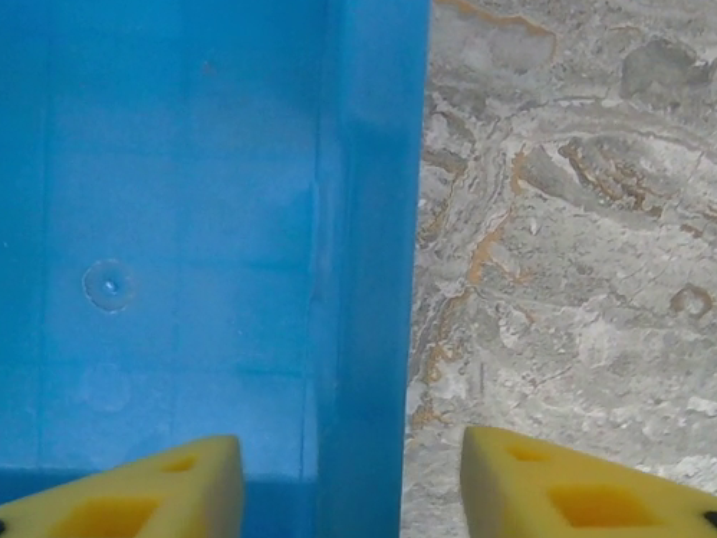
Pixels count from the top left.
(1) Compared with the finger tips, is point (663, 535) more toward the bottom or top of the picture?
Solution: bottom
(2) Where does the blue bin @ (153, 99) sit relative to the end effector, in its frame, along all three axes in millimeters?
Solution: left by 60, up by 38, forward by 105
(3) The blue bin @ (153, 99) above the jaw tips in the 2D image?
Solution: yes
